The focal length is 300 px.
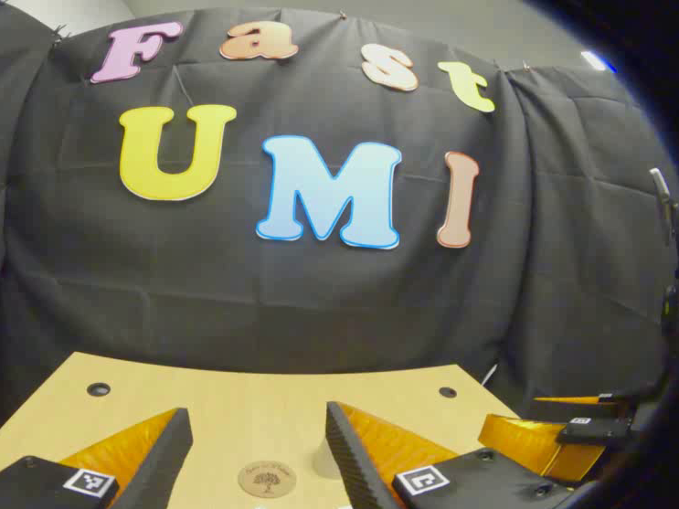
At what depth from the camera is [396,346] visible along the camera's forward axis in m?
0.72

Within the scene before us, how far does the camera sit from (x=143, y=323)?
1.786ft

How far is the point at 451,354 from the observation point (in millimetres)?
787

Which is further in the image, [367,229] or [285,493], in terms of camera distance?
[367,229]

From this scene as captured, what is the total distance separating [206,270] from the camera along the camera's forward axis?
59.1 cm

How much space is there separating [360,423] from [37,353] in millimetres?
952

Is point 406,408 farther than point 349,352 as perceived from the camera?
No

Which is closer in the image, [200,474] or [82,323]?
[200,474]

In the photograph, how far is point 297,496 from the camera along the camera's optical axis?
279 millimetres

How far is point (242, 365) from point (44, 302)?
0.59 metres

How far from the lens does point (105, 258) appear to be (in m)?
0.52

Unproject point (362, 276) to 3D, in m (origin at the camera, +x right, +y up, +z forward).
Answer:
(0.055, -0.057, 0.691)

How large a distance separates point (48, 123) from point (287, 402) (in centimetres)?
104.1

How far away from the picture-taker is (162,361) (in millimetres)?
553

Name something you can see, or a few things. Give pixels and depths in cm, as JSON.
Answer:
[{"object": "round coaster", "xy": [267, 478], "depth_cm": 30.4}]

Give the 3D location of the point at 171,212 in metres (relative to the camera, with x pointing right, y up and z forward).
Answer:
(-0.363, 0.114, 0.561)

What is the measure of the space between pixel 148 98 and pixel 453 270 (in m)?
0.95

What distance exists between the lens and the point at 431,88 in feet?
2.19
